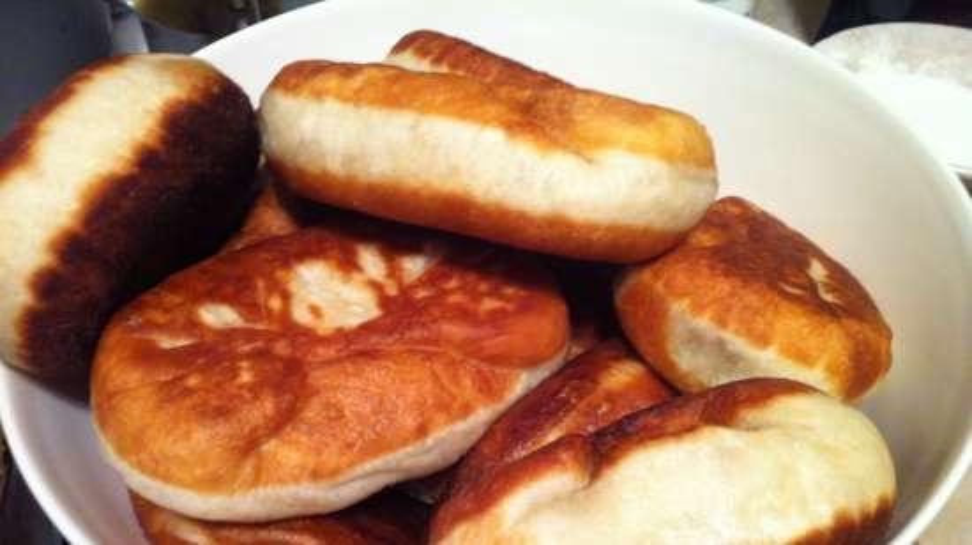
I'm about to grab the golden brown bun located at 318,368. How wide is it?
6.8 cm
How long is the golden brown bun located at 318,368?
12.0 cm
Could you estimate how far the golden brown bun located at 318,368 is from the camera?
38.9 cm
